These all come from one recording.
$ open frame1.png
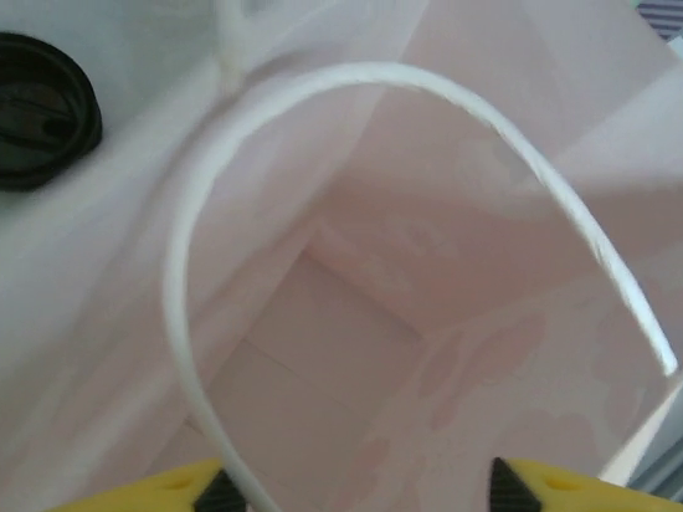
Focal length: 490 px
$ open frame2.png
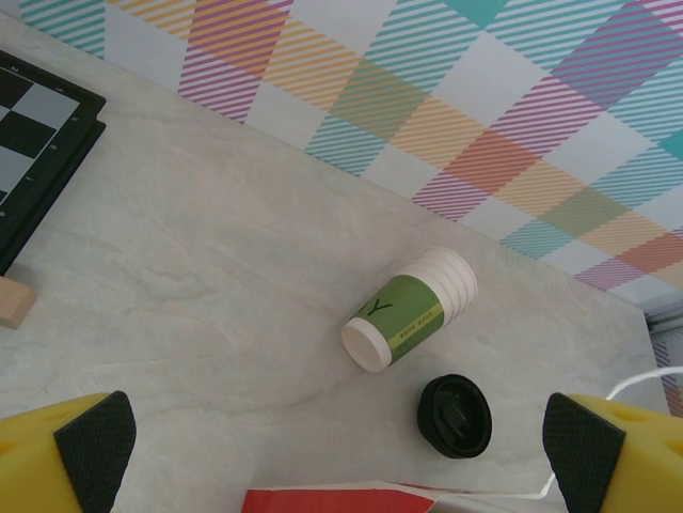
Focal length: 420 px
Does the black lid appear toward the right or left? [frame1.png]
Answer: left
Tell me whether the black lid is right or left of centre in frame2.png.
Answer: right
